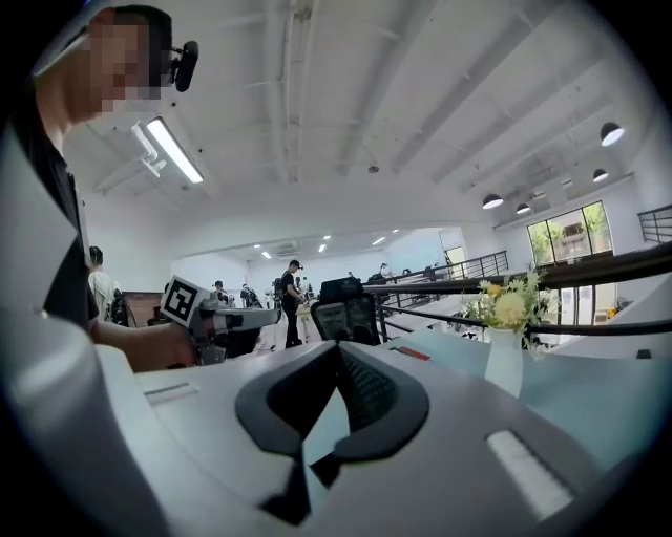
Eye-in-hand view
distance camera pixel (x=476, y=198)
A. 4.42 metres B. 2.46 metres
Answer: A
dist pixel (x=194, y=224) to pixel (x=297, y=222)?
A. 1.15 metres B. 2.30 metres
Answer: B
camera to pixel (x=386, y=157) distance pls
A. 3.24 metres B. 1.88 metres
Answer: A
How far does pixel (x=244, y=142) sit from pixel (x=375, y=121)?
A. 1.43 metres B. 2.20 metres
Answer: B
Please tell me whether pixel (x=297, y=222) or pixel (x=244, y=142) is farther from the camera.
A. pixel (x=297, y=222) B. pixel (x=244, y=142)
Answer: A
